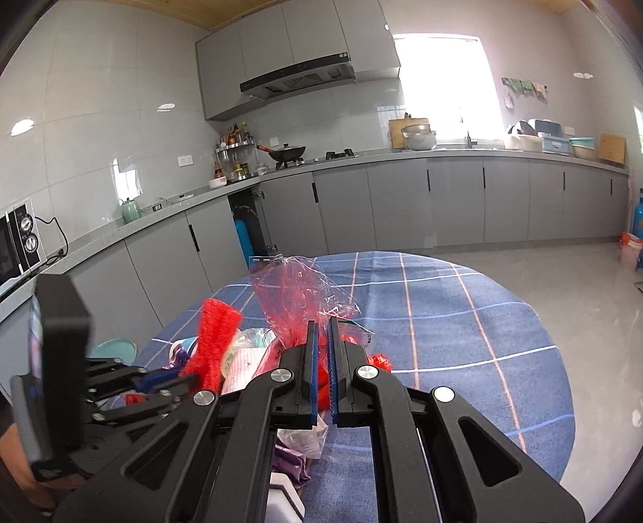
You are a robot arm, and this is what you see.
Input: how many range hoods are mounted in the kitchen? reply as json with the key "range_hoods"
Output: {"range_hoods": 1}
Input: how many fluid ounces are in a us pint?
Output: there are 16 us fluid ounces in a us pint.
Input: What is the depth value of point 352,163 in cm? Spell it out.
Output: one hundred sixty centimetres
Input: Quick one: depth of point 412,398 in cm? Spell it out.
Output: seven centimetres
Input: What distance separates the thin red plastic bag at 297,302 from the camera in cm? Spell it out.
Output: thirteen centimetres
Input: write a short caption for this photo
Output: robot gripper over a cluttered kitchen table
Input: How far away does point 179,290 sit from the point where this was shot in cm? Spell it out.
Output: one hundred six centimetres
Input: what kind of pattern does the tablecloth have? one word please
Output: plaid
